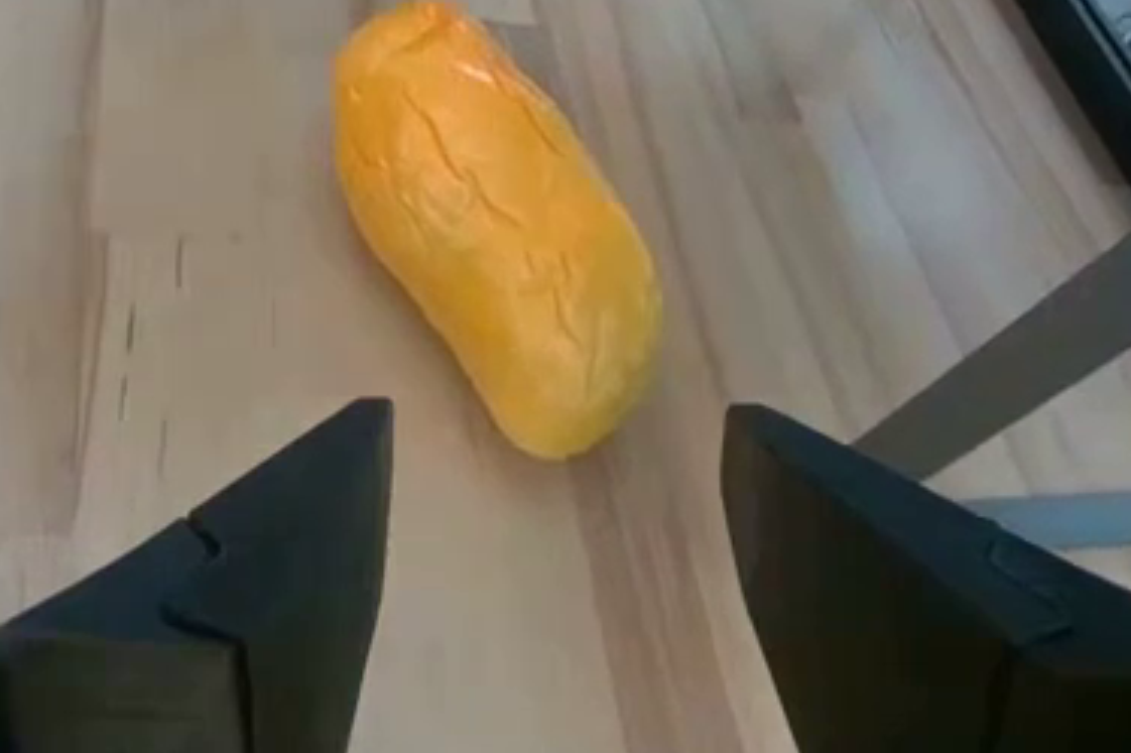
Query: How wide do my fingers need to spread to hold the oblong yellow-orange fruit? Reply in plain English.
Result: It's about 5.4 centimeters across.
